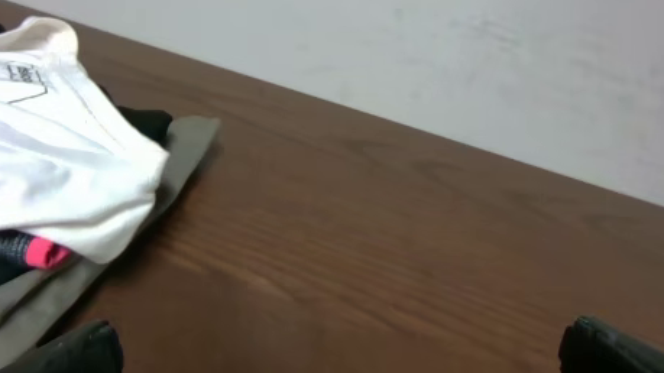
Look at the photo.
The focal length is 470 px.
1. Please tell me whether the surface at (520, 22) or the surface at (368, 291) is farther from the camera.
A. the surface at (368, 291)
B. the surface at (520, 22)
B. the surface at (520, 22)
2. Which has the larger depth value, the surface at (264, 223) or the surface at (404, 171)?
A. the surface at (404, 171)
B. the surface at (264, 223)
A. the surface at (404, 171)
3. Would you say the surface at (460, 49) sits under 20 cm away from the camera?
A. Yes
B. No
B. No
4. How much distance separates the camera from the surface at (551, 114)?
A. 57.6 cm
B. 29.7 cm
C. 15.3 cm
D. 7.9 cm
A. 57.6 cm
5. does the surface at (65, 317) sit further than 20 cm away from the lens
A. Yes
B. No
A. Yes
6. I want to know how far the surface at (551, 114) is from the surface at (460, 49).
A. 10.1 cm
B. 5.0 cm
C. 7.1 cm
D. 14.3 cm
D. 14.3 cm
